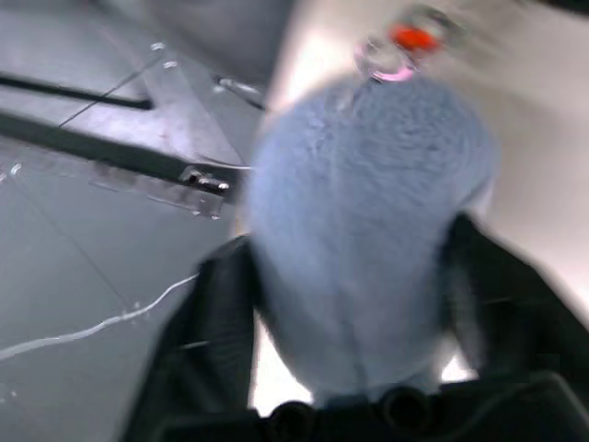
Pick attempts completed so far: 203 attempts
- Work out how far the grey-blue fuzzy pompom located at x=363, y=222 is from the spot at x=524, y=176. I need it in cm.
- Around 9.8 centimeters
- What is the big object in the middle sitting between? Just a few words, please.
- Two black gripper fingers
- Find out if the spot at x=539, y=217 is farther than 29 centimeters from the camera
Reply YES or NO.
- NO
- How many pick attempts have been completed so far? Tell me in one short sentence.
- So far, 203 pick attempts have been completed.
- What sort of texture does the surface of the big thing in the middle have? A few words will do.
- Soft and fuzzy
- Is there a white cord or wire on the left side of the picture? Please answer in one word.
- Yes
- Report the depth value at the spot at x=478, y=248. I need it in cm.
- Around 7.5 centimeters
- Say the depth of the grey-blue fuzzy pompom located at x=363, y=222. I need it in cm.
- Around 7.8 centimeters
